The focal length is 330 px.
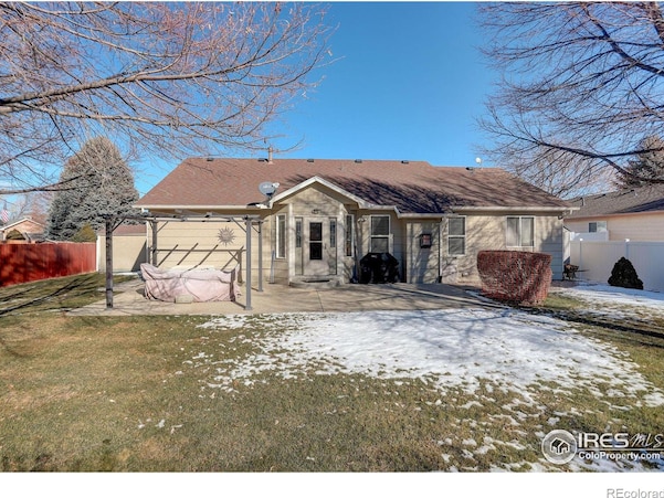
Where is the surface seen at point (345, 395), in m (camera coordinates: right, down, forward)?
(0.15, 1.65, 3.68)

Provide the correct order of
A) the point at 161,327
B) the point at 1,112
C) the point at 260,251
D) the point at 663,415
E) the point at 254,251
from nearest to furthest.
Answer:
the point at 663,415, the point at 1,112, the point at 161,327, the point at 260,251, the point at 254,251

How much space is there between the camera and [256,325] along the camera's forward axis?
669 cm

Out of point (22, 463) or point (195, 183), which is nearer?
point (22, 463)

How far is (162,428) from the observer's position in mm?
3013

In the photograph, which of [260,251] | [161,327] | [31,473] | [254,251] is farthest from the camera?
[254,251]

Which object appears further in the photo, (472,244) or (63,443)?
(472,244)

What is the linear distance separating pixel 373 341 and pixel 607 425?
310cm

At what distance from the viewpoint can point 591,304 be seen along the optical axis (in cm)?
882

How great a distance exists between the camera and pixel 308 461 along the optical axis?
260cm

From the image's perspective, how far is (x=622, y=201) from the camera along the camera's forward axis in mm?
20664

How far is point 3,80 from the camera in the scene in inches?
161

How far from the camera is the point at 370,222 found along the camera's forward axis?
42.3ft

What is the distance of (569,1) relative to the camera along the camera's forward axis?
5.06m

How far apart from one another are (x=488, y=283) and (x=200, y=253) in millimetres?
9828

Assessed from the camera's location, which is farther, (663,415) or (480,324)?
(480,324)

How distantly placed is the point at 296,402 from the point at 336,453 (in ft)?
3.01

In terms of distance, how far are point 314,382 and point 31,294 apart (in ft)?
39.6

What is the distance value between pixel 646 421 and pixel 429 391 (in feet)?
6.58

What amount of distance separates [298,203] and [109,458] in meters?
9.72

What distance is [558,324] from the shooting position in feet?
22.2

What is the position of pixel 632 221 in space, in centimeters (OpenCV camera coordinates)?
(1711, -158, 1906)

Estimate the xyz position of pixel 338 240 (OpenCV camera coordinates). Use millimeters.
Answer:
(231, -326, 11862)
